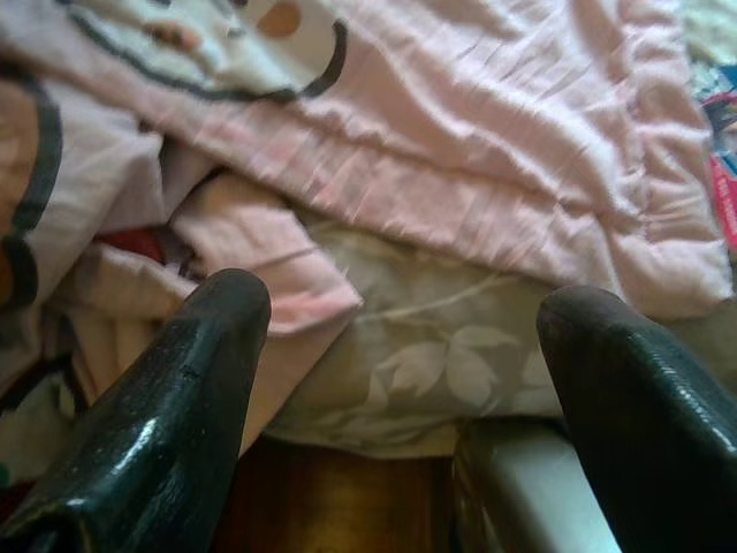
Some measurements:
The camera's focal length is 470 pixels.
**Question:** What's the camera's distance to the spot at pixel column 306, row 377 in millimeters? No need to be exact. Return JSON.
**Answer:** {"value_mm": 292}

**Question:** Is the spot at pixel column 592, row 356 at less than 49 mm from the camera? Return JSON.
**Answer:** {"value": false}

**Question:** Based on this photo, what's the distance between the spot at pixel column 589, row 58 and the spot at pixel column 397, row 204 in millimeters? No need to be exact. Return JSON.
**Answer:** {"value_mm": 174}

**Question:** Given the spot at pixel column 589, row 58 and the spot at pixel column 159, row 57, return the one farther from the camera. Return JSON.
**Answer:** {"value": "spot at pixel column 589, row 58"}

